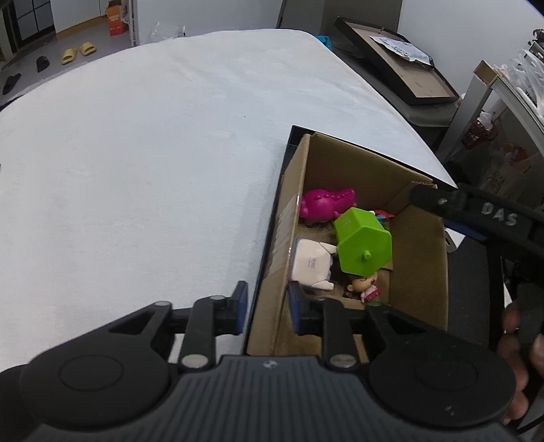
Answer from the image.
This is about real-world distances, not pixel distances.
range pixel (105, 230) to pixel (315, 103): 357 millimeters
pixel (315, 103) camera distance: 377 millimeters
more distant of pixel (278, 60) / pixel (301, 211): pixel (278, 60)
